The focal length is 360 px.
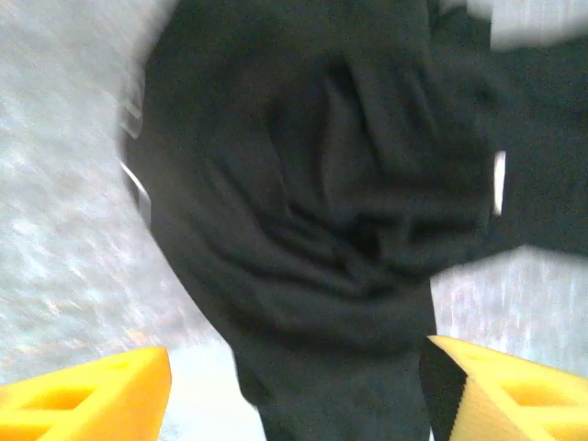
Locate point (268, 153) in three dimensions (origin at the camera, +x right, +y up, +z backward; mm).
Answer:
(-14, 44, -238)

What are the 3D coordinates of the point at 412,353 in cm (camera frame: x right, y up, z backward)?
(9.2, -9.8, -26.7)

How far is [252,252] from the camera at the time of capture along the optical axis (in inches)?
9.53

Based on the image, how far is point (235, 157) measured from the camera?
0.768ft

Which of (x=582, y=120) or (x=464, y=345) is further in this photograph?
(x=582, y=120)

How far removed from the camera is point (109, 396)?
66mm

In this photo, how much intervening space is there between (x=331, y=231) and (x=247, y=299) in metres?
0.07

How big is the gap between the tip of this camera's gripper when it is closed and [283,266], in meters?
0.15

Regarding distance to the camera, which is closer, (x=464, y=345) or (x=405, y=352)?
(x=464, y=345)

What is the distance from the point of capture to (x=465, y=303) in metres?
0.30

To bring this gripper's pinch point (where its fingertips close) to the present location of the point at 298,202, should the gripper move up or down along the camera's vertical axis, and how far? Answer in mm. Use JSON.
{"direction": "up", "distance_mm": 47}

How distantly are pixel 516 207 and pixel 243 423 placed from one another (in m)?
0.28

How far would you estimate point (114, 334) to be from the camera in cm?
25.1

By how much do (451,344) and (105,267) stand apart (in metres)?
0.23

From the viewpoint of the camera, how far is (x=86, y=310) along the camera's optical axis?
0.813ft

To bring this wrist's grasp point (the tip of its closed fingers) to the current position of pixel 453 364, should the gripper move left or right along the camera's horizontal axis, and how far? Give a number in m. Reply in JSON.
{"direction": "right", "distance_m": 0.033}

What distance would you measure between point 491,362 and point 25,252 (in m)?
0.28

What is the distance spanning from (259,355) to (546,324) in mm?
254

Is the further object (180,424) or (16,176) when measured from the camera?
(180,424)

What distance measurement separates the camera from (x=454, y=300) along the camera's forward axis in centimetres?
29.6

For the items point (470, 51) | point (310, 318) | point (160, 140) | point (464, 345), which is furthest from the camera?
point (470, 51)

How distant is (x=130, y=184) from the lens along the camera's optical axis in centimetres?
25.1

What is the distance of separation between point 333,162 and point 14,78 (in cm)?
21.8

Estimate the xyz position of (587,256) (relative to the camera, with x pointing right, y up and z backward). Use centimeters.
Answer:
(26.3, -3.1, -31.5)

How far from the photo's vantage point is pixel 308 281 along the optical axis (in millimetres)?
250

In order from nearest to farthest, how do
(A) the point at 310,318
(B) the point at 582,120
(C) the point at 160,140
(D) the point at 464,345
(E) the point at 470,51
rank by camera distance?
(D) the point at 464,345
(C) the point at 160,140
(A) the point at 310,318
(E) the point at 470,51
(B) the point at 582,120

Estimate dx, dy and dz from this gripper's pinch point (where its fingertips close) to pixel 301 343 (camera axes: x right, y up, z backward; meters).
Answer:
(0.007, -0.051, -0.159)
